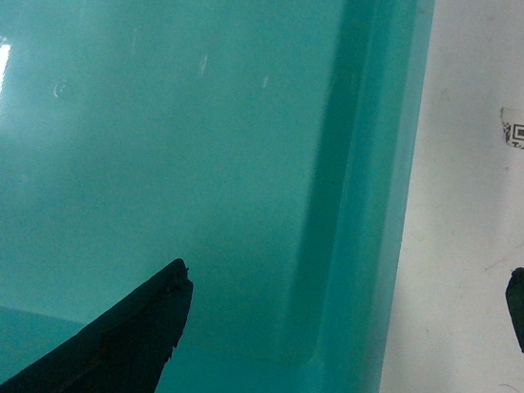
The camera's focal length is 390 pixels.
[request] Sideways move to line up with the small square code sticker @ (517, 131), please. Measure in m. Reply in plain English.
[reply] In the left-right direction, the small square code sticker @ (517, 131) is displaced from the claw by 0.089 metres to the right.
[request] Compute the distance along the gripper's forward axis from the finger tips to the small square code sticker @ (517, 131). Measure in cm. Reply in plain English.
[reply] Counting only the direction the gripper points, the small square code sticker @ (517, 131) is ahead of the jaw tips by 10.3 centimetres.
